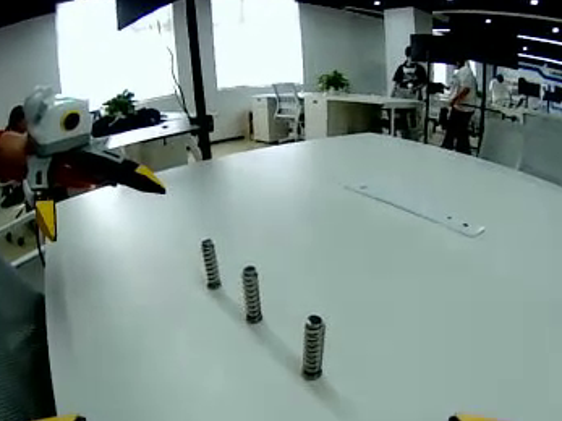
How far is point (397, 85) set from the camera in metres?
4.17

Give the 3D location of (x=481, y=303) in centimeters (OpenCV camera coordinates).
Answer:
(22.5, 9.5, 32.3)

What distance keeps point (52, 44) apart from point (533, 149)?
15.967 ft

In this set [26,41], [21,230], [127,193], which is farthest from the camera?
[26,41]

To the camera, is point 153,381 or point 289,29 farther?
point 289,29

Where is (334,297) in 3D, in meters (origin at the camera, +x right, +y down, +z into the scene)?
(0.057, 0.091, 0.353)

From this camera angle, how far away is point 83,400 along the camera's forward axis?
0.22 m

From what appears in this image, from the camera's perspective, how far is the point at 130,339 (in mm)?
296

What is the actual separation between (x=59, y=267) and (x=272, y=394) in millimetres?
392

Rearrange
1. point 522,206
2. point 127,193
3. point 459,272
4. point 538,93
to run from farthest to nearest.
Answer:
point 538,93
point 127,193
point 522,206
point 459,272

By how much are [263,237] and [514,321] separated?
350 mm

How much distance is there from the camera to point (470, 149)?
13.360 ft

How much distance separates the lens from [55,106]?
0.30 meters

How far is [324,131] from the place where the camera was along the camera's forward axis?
4031mm

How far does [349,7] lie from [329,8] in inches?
17.06

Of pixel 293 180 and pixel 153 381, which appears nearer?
pixel 153 381

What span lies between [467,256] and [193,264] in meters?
0.37

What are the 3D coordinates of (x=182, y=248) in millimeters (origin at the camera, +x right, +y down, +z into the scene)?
(-141, 52, 473)

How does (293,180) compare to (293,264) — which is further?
(293,180)

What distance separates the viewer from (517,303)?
1.038 ft

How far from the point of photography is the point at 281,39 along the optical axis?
5.12 m

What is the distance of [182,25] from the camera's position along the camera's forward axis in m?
4.17

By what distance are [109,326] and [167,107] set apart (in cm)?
460.6
